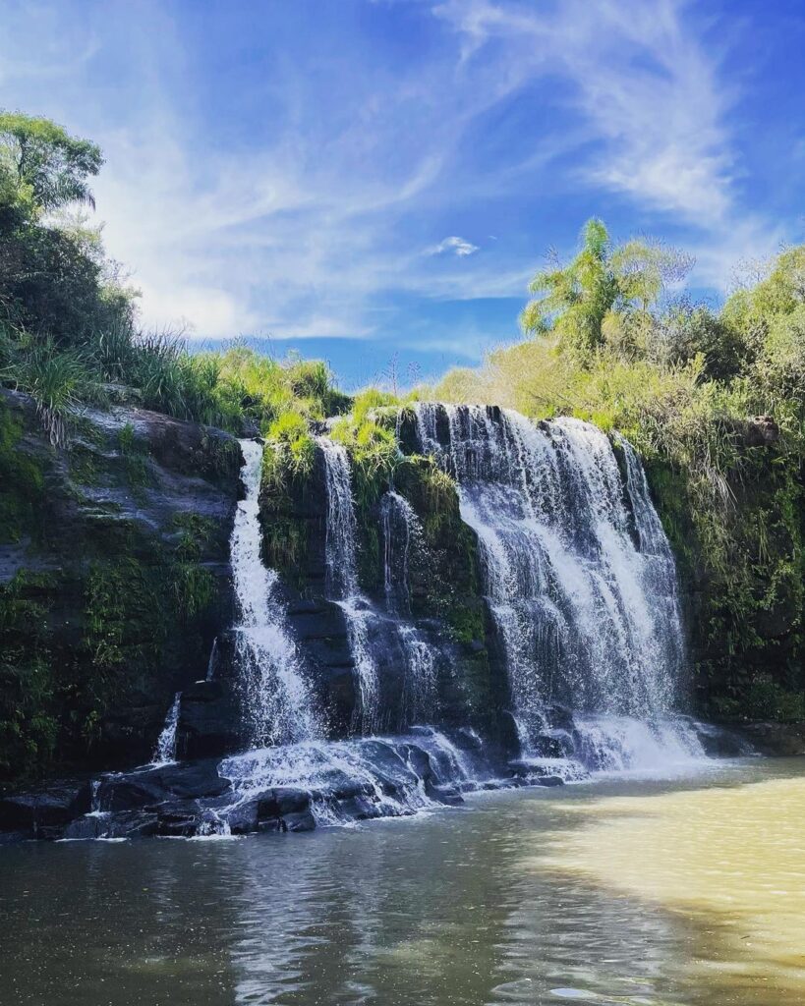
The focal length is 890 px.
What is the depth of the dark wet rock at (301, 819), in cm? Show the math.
Opposite edges: (283, 821), (315, 821)
True span ≈ 35.5 cm
Span in pixels = 315 - 283 = 32 px
Depth = focal length · true span / span in pixels = 890 · 35.5 / 32 = 987.3 cm
